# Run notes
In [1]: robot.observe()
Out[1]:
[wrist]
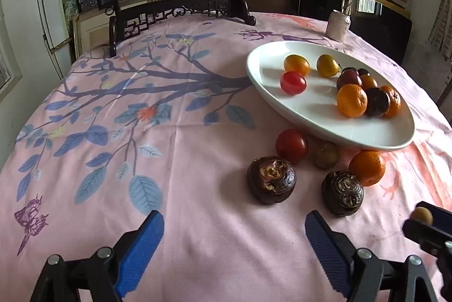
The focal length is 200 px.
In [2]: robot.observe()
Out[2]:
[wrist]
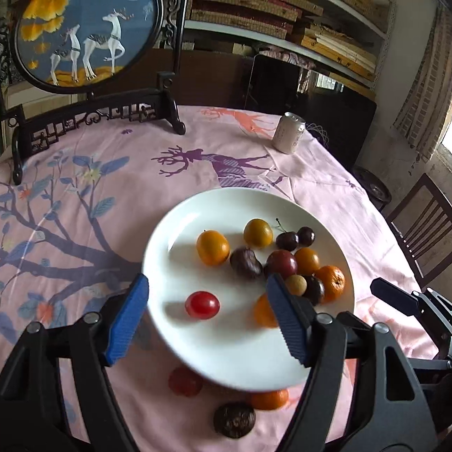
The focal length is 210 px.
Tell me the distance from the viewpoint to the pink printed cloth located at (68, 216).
26.1 cm
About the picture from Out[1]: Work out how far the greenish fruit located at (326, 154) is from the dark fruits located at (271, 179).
6.2 cm
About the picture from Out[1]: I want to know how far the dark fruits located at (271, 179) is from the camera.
14.9 cm
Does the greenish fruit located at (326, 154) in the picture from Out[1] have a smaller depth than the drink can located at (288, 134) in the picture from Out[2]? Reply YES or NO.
YES
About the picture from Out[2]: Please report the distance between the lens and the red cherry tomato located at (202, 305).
18.4 cm
